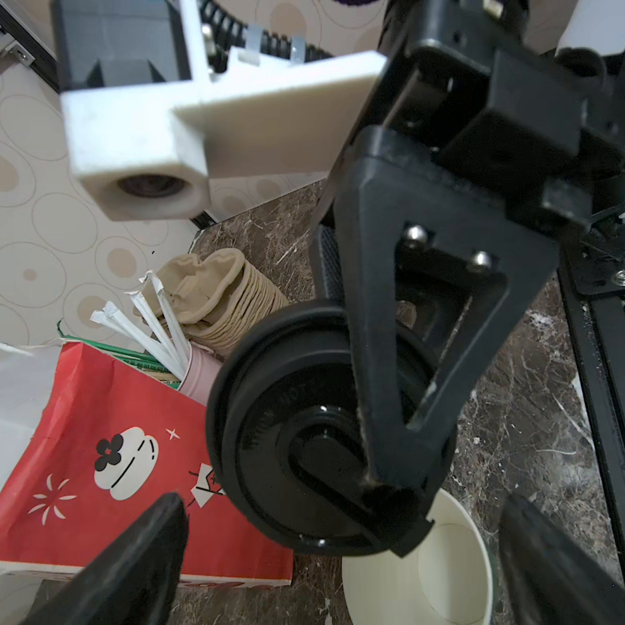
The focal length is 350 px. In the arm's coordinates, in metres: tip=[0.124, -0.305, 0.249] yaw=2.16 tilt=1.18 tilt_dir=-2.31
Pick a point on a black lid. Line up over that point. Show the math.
Black lid: pixel (312, 433)
Going straight down, the gripper lands at: (388, 525)
Error right in the image: about -0.009 m
Error up in the image: about 0.021 m
Image right, in the arm's axes = (cos(yaw), sin(yaw)) = (cos(2.16), sin(2.16)) = (-0.556, 0.831)
Image up, in the arm's axes = (-sin(yaw), cos(yaw)) = (-0.831, -0.556)
Move = error right * image right + error up * image up = -0.009 * (-0.556, 0.831) + 0.021 * (-0.831, -0.556) = (-0.012, -0.019) m
New position = tip + move = (0.124, -0.305) + (-0.012, -0.019) = (0.112, -0.324) m
Length of the move = sqrt((-0.012)^2 + (-0.019)^2) = 0.022 m
Lined up already (within 0.02 m)? 0.022 >= 0.02, so no
